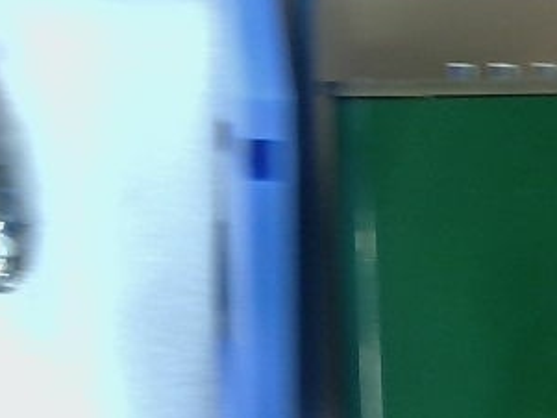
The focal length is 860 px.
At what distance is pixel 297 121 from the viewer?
339 millimetres

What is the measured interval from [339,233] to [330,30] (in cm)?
9.7

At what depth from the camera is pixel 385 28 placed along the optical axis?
13.55 inches

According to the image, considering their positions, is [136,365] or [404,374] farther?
[136,365]

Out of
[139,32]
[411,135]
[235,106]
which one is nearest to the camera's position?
[235,106]

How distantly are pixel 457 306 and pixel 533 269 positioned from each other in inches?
1.10

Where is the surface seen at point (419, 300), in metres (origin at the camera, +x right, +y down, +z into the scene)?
(0.046, 0.030, 0.287)

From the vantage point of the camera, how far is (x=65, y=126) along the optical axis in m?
0.310

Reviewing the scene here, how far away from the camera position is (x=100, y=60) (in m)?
0.308

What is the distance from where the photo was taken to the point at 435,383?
0.291 meters

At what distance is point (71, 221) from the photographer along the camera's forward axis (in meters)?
0.314

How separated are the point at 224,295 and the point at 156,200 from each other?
0.044 metres

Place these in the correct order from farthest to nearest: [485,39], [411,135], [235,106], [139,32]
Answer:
[485,39]
[139,32]
[411,135]
[235,106]

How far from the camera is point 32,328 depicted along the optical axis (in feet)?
1.042

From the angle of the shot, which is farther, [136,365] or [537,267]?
[136,365]

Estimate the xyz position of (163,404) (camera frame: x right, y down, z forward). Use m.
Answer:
(-0.043, 0.073, 0.326)

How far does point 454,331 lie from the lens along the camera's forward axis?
290 millimetres

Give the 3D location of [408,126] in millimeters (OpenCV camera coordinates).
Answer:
(42, -27, 278)

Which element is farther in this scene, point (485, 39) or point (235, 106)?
point (485, 39)

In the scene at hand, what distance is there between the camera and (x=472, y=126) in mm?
280

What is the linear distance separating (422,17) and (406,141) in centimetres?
8.8

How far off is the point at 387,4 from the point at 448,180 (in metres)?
0.095

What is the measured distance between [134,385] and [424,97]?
5.95 inches
